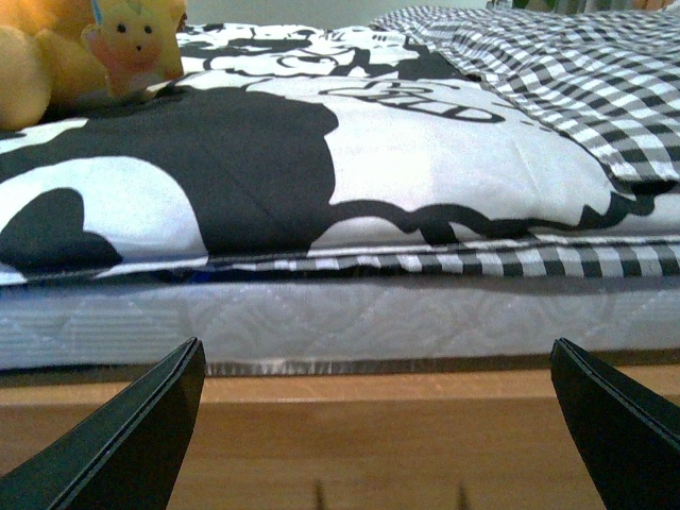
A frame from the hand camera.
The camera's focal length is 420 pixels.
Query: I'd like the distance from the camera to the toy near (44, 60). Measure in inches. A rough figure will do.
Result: ~10 in.
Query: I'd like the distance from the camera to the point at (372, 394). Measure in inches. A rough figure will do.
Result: ~9 in.
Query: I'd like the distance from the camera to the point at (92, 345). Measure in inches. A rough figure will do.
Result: ~8 in.
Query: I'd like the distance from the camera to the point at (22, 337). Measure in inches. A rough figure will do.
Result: ~8 in.
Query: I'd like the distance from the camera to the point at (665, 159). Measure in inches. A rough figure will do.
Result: ~9 in.
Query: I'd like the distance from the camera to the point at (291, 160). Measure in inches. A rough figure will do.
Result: ~8 in.
